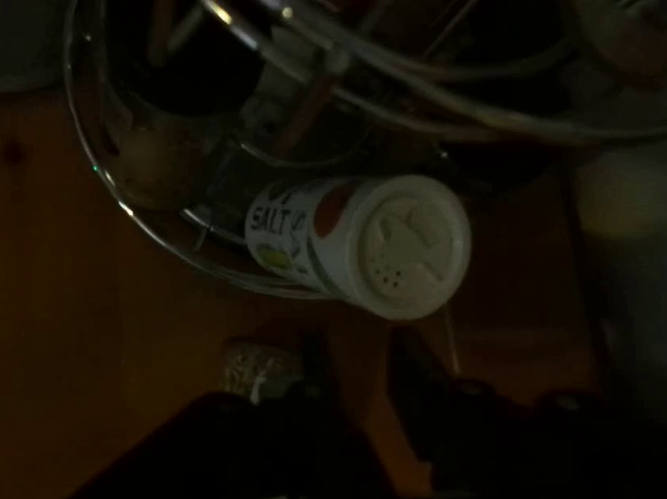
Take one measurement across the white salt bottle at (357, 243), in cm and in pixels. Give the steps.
Physical size ≈ 3.7 cm
Opposite edges: (357, 177), (357, 306)
Apparent size = 306 - 177 = 129 px
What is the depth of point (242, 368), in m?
0.21
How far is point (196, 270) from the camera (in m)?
0.25
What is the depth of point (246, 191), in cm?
24.0
